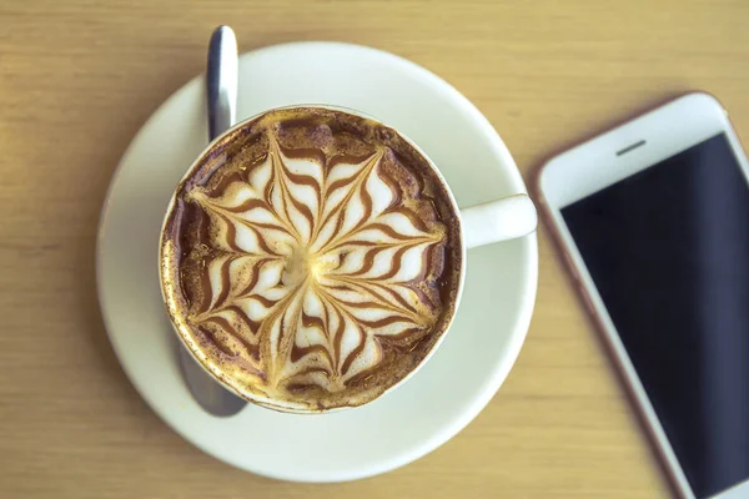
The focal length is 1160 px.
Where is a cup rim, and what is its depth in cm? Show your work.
Location: (192, 343)
Opposite edges: (195, 361), (430, 159)
Span in pixels = sqrt((430 - 195)^2 + (361 - 159)^2) = 310 px
Physical span: about 9.3 cm
Depth = focal length * physical span / span in pixels = 1160 * 9.3 / 310 = 34.8 cm
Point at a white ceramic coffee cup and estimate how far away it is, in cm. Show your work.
Location: (469, 225)
Opposite edges: (174, 326), (529, 198)
Span in pixels = sqrt((529 - 174)^2 + (326 - 198)^2) = 377 px
Physical span: about 11.3 cm
Depth = focal length * physical span / span in pixels = 1160 * 11.3 / 377 = 34.8 cm
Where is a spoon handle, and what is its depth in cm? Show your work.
Location: (222, 81)
Opposite edges: (220, 134), (224, 26)
Span in pixels = sqrt((224 - 220)^2 + (134 - 26)^2) = 108 px
Physical span: about 3.5 cm
Depth = focal length * physical span / span in pixels = 1160 * 3.5 / 108 = 37.6 cm
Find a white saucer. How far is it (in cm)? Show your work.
Location: (396, 409)
Opposite edges: (246, 54), (388, 469)
Span in pixels = sqrt((388 - 246)^2 + (469 - 54)^2) = 439 px
Physical span: about 14.4 cm
Depth = focal length * physical span / span in pixels = 1160 * 14.4 / 439 = 38.1 cm
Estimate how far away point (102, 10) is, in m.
0.40
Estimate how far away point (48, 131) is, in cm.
39.8
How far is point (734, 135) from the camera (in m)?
0.40
